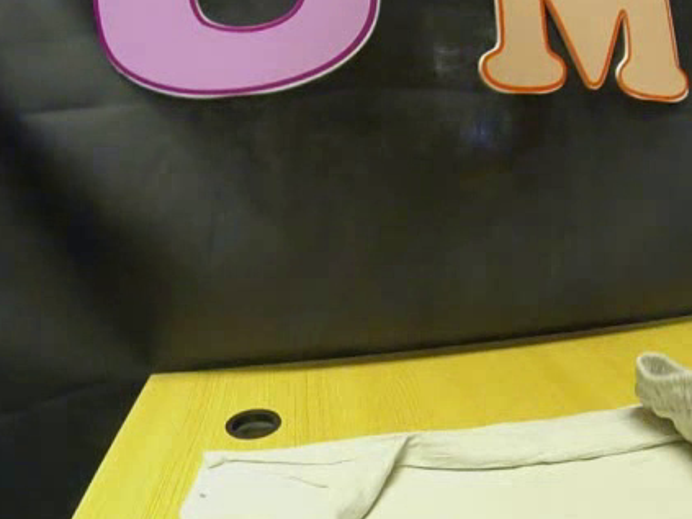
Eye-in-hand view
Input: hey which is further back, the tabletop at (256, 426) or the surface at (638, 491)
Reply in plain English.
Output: Of the tabletop at (256, 426) and the surface at (638, 491), the more remote from the camera is the tabletop at (256, 426).
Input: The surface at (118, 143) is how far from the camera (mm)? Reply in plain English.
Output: From where the picture was taken, the surface at (118, 143) is about 457 millimeters away.
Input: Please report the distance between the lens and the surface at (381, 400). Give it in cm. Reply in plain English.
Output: The estimated depth of the surface at (381, 400) from the camera is 49.4 centimeters.
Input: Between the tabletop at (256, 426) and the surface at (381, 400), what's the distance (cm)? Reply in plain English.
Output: The straight-line distance between the tabletop at (256, 426) and the surface at (381, 400) is 12.7 centimeters.
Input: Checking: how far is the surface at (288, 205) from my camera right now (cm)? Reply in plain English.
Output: In this image, the depth of the surface at (288, 205) is roughly 51.4 centimeters.
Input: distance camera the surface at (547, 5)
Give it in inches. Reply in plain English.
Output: The depth of the surface at (547, 5) is 18.7 inches.
